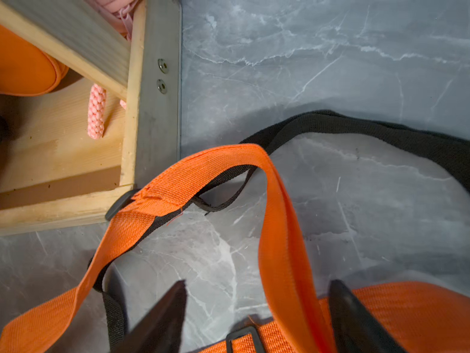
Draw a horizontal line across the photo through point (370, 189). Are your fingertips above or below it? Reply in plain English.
In the photo, the fingertips are below point (370, 189).
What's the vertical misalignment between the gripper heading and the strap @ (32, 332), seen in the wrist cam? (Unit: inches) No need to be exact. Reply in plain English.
Target offset 3 inches down.
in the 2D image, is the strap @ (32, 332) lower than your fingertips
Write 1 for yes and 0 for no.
1.
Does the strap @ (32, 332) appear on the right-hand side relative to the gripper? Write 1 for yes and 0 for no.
0
